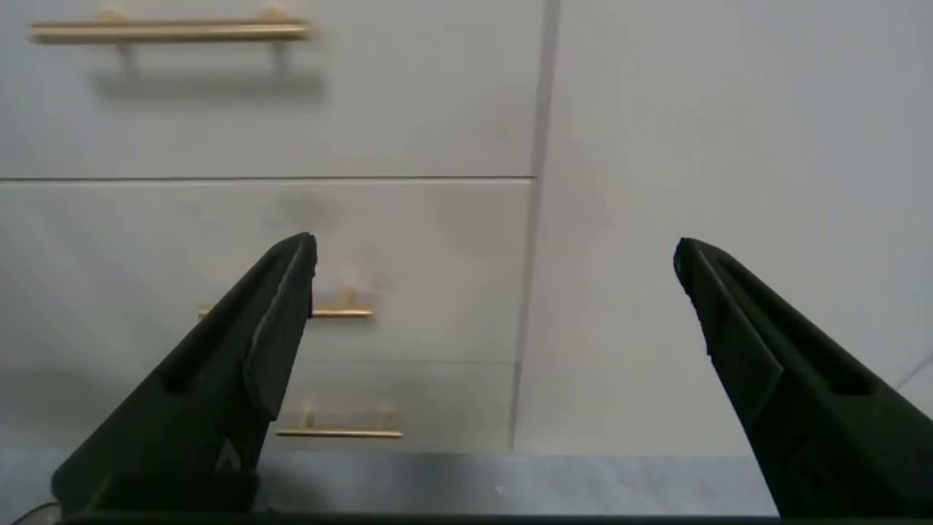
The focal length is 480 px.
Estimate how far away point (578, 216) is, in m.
0.37
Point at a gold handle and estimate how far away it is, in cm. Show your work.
Location: (273, 28)
Edge pixels: (31, 29), (308, 24)
Size in pixels = √((308 − 31)² + (29 − 24)²) = 277 px
Physical size ≈ 15.0 cm
Depth = focal length × physical size ÷ size in pixels = 480 × 15.0 ÷ 277 = 26.0 cm
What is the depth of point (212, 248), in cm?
39.8
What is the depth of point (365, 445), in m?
0.69
